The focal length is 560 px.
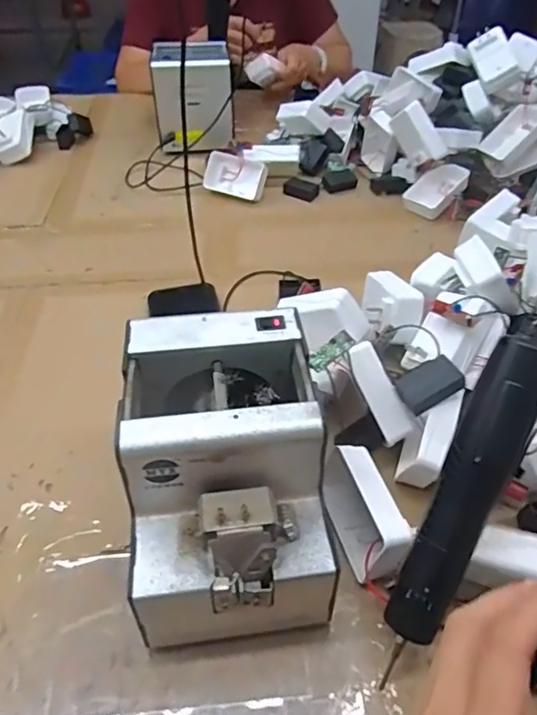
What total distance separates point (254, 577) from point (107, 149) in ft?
2.691

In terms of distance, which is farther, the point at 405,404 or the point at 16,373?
the point at 16,373

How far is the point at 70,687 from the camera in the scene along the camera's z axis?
0.364m

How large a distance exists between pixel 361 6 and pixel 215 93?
4.931 feet

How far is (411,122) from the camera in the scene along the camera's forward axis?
764 mm

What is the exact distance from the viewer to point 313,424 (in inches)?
13.31

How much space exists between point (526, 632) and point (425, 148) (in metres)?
0.699

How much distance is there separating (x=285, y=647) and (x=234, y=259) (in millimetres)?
488

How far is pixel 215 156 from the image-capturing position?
844 mm

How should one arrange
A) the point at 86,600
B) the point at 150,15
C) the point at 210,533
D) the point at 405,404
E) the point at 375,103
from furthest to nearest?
the point at 150,15 > the point at 375,103 > the point at 405,404 > the point at 86,600 > the point at 210,533

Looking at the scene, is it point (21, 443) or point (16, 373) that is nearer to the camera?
point (21, 443)

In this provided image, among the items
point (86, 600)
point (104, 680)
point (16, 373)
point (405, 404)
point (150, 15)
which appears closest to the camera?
point (104, 680)

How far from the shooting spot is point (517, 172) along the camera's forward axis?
0.822m

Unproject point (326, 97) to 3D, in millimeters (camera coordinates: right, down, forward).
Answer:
(105, -473, 1000)

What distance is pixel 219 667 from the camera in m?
0.373

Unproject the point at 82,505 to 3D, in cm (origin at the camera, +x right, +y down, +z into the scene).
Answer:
(-15.2, 12.1, 46.1)

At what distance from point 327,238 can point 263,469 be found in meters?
0.476

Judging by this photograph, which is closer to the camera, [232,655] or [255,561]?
[255,561]

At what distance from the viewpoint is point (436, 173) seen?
2.627 ft

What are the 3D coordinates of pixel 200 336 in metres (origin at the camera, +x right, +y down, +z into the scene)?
(-0.048, -0.015, 0.394)

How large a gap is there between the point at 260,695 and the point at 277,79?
3.412ft

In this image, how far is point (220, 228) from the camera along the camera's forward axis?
78.3cm

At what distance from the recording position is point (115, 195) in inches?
32.82
